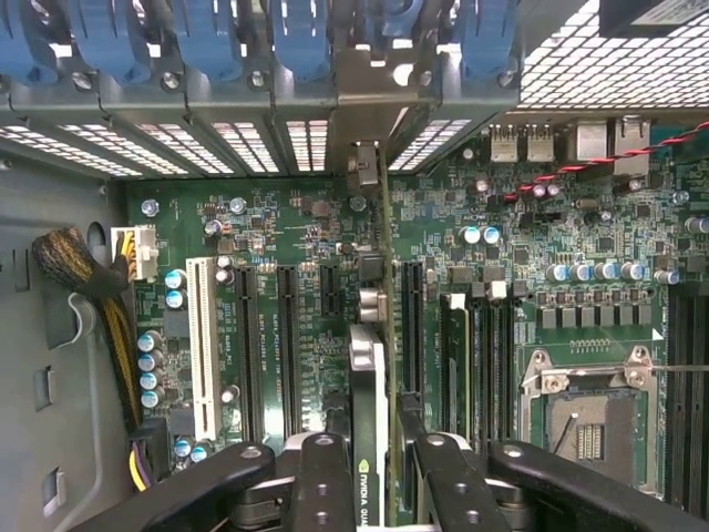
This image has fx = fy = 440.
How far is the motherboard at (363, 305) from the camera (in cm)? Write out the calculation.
True span ≈ 27.7 cm
Edges: (135, 292), (669, 323)
Apparent span = √((669 - 135)² + (323 - 292)²) = 535 px
Distance from the camera = focal length · true span / apparent span = 440 · 27.7 / 535 = 22.8 cm
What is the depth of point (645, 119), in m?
0.194
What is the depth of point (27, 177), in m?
0.147
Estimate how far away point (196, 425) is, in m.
0.204
